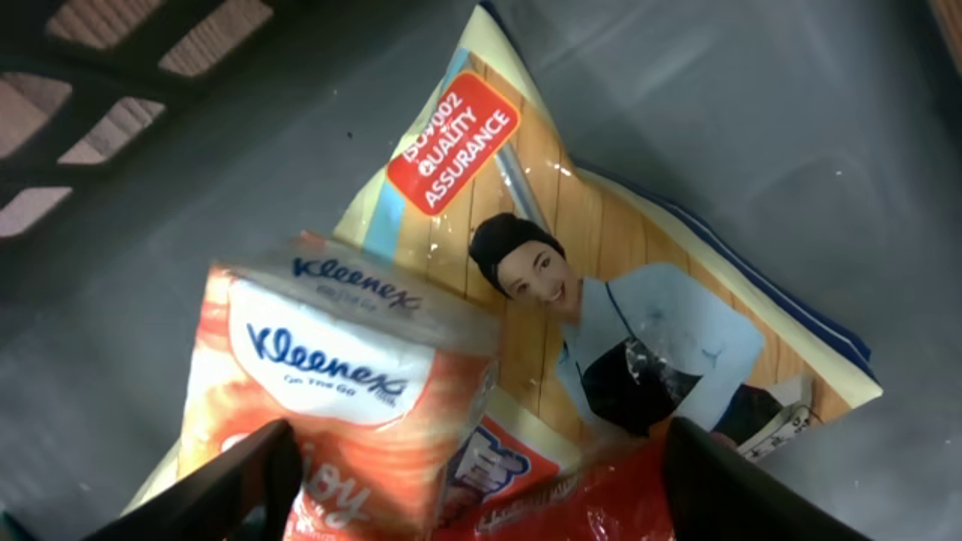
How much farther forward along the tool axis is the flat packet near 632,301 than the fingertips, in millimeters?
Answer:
19
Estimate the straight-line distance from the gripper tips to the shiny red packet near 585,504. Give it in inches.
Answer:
1.2
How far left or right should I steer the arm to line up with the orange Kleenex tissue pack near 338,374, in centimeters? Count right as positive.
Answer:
-2.4
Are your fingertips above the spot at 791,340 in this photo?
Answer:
No.
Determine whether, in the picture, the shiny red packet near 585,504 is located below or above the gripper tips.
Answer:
Below.
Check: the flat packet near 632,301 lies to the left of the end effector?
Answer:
No.
